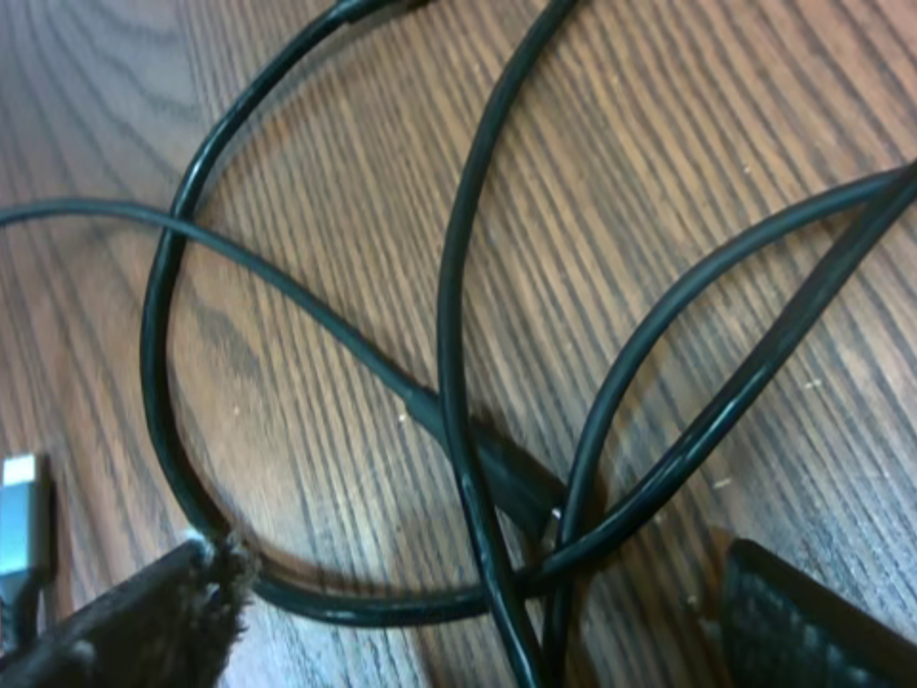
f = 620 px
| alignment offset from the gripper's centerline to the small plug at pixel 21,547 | Left 0.105 m and down 0.028 m. |
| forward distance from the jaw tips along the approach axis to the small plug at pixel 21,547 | 0.033 m. |
